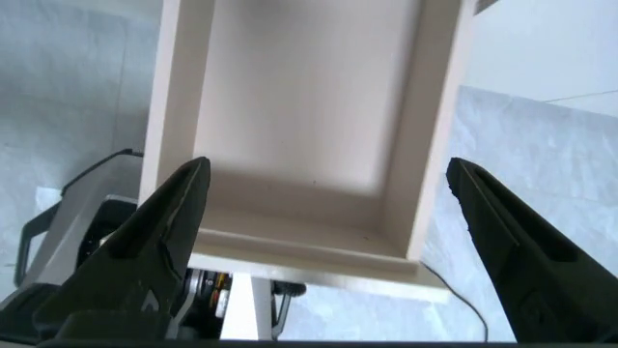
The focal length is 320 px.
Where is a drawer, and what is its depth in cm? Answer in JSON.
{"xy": [305, 86], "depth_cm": 51.8}
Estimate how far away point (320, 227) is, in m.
0.498
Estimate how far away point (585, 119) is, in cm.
97.7
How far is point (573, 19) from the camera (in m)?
0.381
